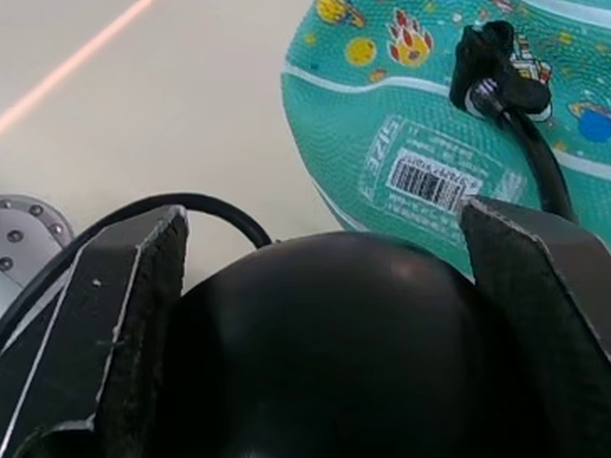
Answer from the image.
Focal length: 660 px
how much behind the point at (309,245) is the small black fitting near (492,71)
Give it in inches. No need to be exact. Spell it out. five inches
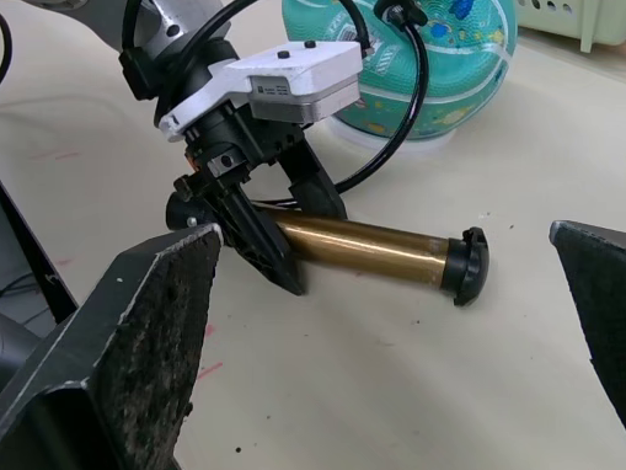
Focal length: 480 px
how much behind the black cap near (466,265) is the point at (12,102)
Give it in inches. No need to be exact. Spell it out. six inches
